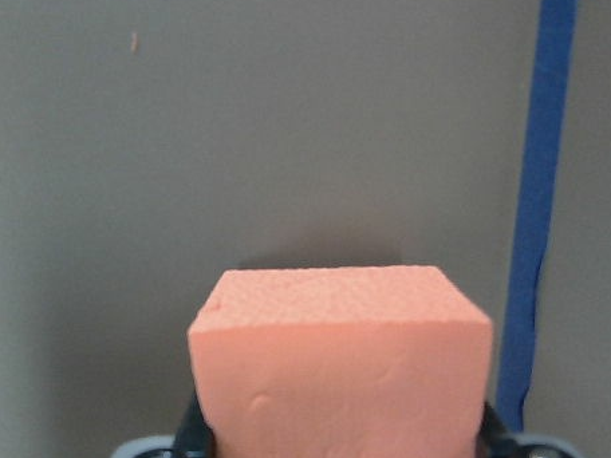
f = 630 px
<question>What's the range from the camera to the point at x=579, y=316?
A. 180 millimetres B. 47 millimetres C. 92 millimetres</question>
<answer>A</answer>
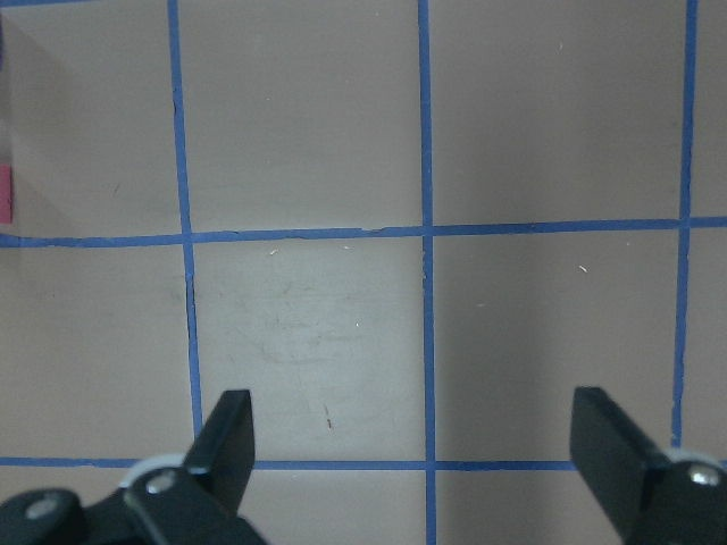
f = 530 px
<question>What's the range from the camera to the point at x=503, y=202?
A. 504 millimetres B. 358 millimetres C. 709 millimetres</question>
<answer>A</answer>
